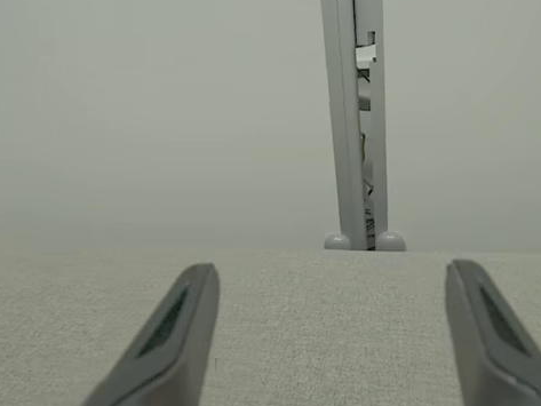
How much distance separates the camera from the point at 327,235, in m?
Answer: Its depth is about 0.77 m.
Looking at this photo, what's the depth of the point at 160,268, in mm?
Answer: Roughly 465 mm from the viewpoint.
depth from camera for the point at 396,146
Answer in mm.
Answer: About 702 mm from the camera.
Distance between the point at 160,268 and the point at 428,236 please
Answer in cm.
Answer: ~41 cm
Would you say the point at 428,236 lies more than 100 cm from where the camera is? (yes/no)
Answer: No.
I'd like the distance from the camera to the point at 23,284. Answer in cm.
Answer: Maybe 47 cm.
